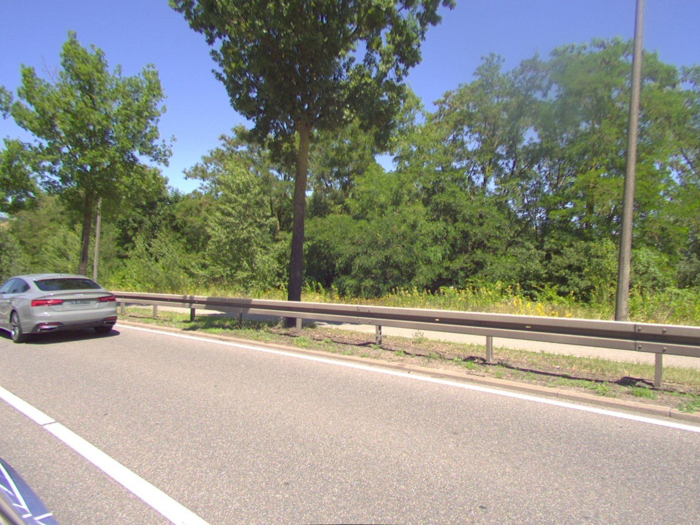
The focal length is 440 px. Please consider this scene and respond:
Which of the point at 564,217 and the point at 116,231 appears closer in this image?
the point at 564,217

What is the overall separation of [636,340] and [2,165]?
3160 cm

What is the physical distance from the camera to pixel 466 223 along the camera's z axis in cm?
2312

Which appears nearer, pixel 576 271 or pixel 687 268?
pixel 576 271

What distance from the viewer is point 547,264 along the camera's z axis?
17.3 metres

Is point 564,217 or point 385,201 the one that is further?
point 385,201

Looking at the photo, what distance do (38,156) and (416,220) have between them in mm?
14174

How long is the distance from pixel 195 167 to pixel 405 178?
46.0 feet

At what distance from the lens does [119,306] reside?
8631mm

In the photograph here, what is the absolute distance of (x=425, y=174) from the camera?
2041cm

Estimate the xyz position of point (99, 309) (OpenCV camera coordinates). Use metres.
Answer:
(-4.81, 0.88, 8.42)

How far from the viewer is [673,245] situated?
18086 mm

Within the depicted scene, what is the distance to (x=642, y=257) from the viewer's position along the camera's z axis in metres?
15.7

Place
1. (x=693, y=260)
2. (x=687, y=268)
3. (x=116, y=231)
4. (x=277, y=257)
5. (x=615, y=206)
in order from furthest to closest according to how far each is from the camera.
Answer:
(x=116, y=231) → (x=277, y=257) → (x=693, y=260) → (x=687, y=268) → (x=615, y=206)

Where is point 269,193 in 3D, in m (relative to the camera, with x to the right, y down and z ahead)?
(-5.60, -4.71, 30.60)

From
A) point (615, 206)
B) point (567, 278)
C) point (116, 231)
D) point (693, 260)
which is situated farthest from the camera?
point (116, 231)

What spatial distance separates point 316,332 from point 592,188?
14.8m

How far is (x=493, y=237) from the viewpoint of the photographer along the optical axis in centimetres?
1891

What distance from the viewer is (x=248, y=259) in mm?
23121

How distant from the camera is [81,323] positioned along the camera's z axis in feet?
26.3

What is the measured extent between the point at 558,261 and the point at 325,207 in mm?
15233

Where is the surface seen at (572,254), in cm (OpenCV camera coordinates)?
(848, -28, 1652)

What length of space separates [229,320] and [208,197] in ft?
75.7
